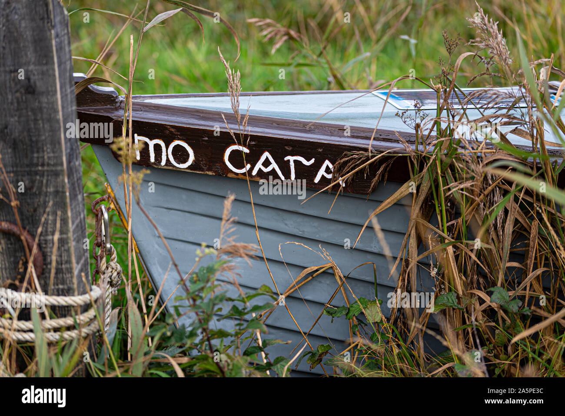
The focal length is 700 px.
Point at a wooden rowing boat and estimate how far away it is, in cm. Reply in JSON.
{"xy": [279, 216], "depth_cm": 189.0}
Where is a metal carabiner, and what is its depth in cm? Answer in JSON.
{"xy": [105, 229], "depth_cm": 172.2}
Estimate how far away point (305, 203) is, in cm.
186.6
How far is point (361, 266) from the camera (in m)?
1.936
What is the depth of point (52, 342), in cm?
156.6
